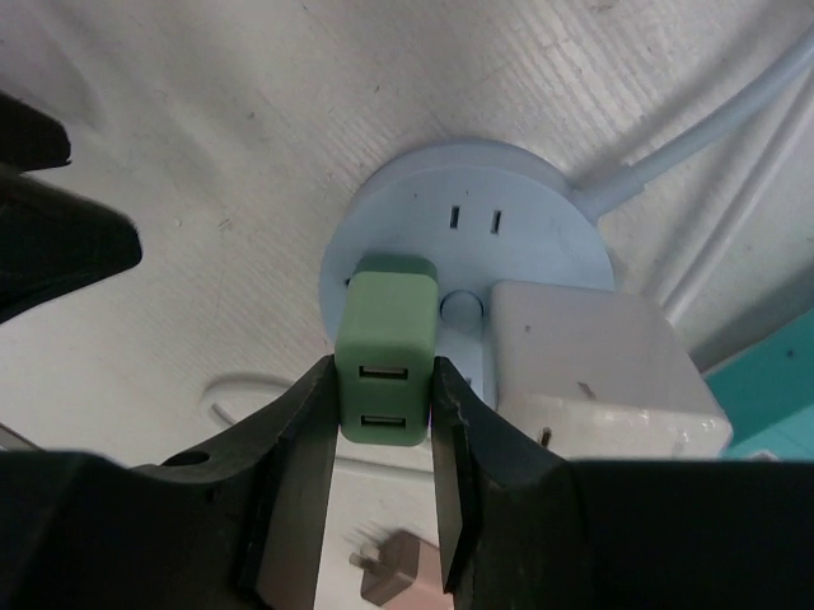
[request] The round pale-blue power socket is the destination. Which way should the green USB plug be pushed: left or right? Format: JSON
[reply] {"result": "right"}
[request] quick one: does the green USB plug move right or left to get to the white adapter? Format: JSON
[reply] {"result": "right"}
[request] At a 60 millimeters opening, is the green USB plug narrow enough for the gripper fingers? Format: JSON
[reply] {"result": true}
